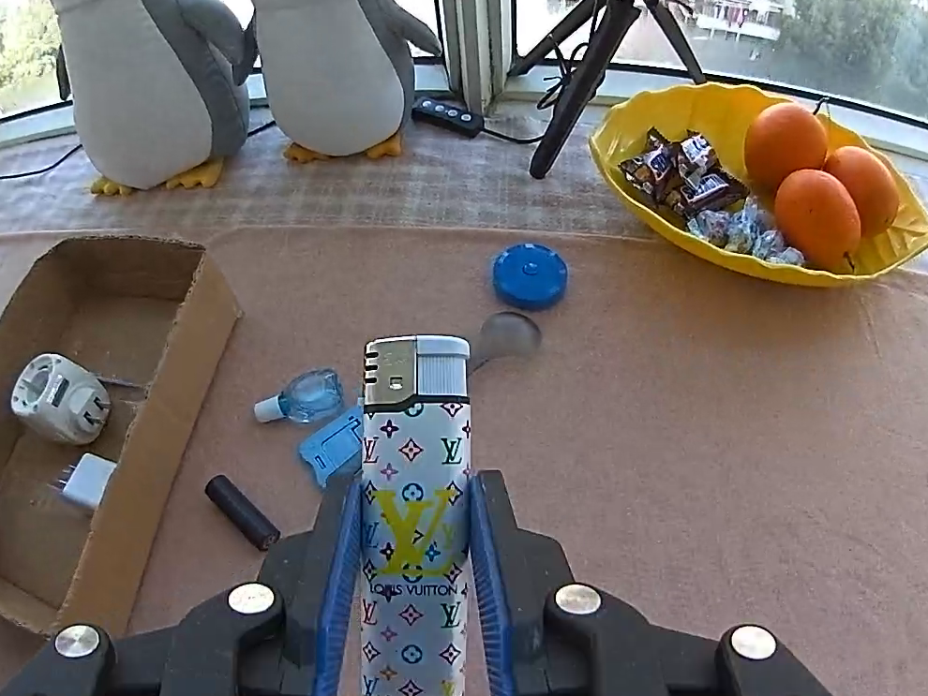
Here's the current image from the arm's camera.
**Question:** In a depth map coloured red for near and blue for far, would the blue disc be bluer than the lighter?
**Answer:** yes

**Question:** Does a leftward nudge carry the cardboard box at <147, 312> away from the centre or toward the centre of the image?
**Answer:** away from the centre

